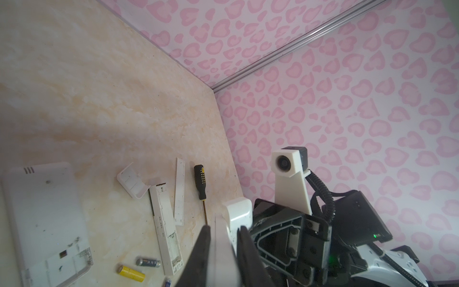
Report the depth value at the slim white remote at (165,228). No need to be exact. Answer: 29 centimeters.
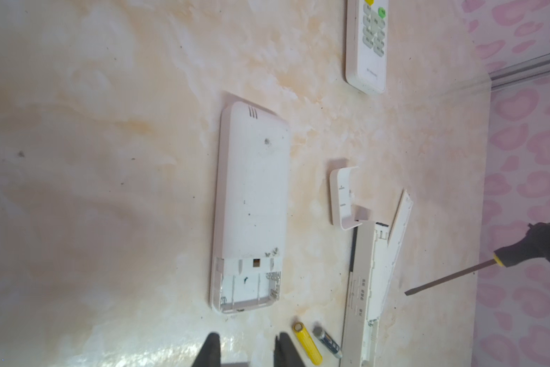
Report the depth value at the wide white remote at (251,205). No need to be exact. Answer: 15 centimeters.
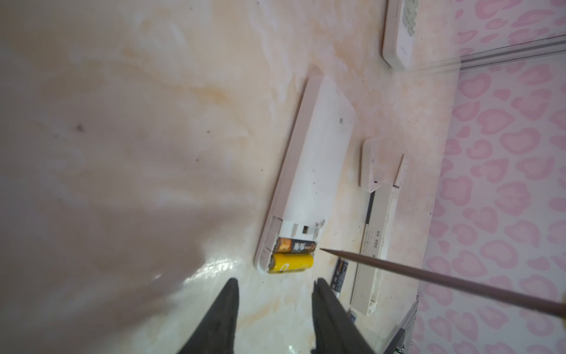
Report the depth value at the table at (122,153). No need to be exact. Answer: 7 centimeters.
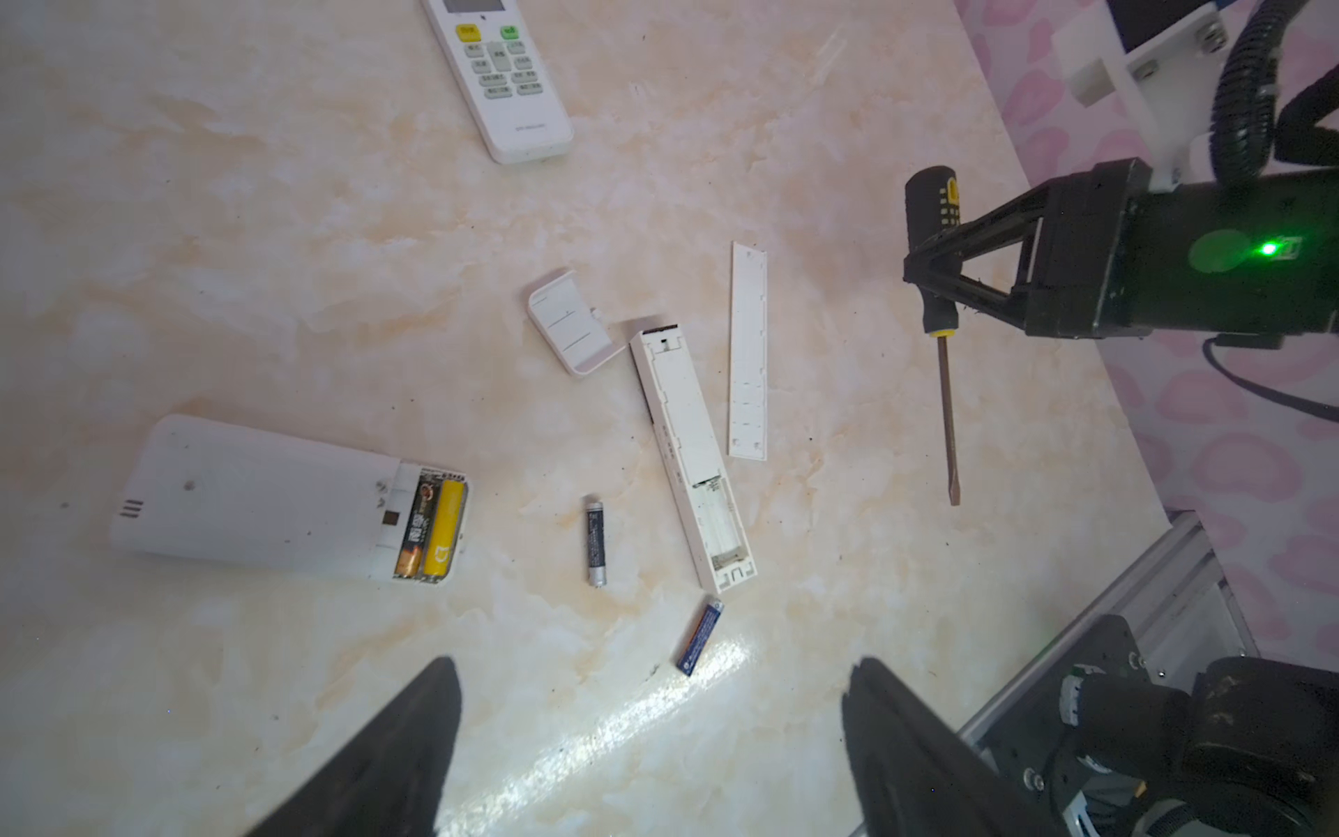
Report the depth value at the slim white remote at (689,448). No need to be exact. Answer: 28 centimeters.
